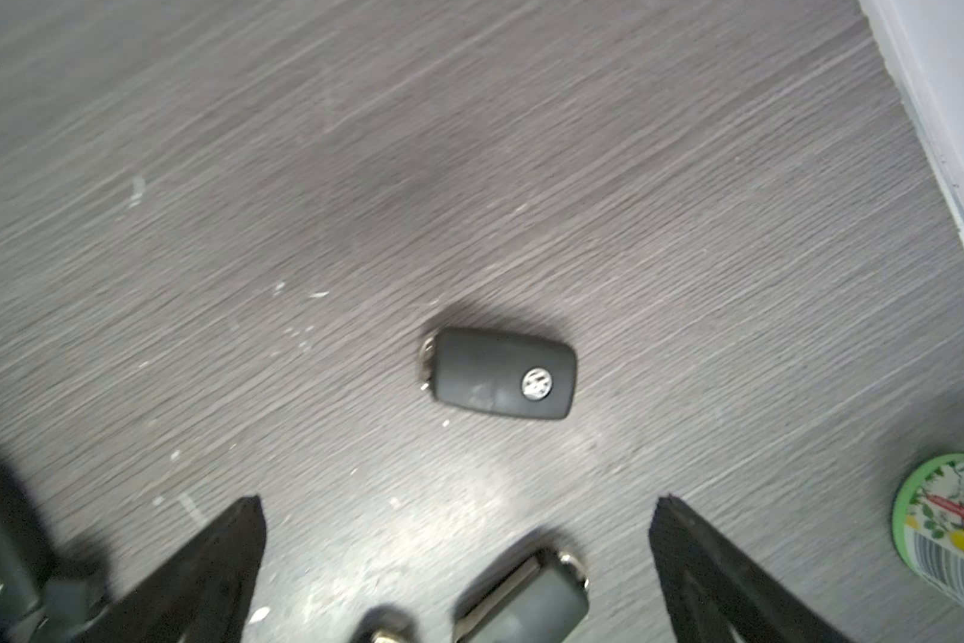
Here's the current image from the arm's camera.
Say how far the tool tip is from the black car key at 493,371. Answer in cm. 8 centimetres.
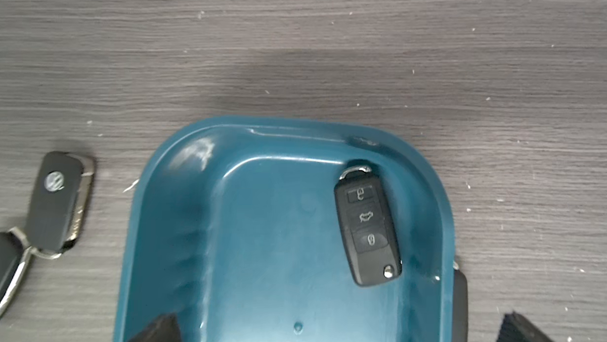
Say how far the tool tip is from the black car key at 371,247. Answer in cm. 11 centimetres.
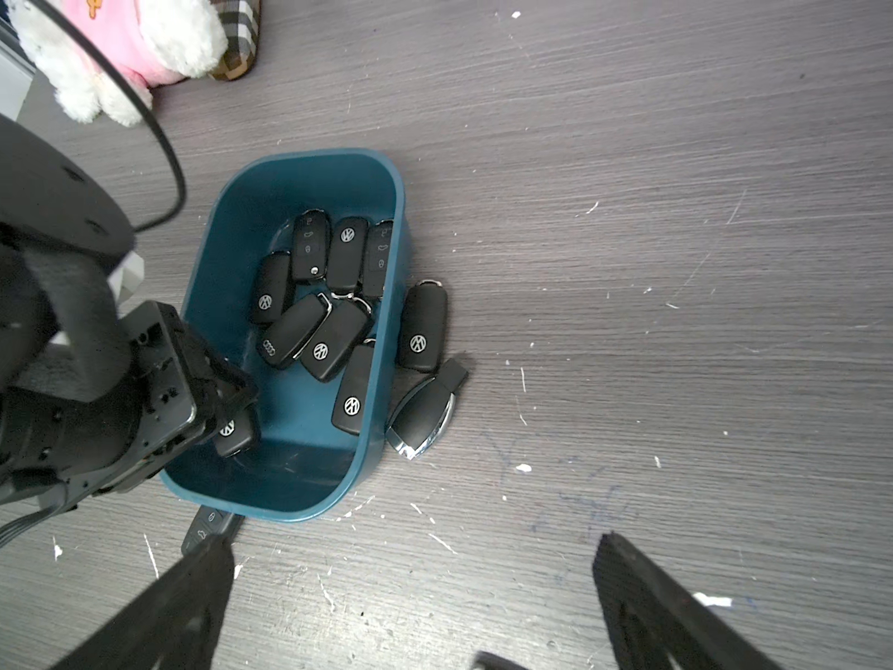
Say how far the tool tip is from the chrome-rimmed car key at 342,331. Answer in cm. 22 centimetres.
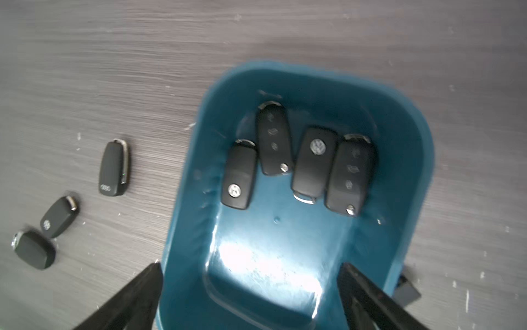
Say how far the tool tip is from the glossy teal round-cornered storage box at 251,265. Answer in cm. 12 centimetres.
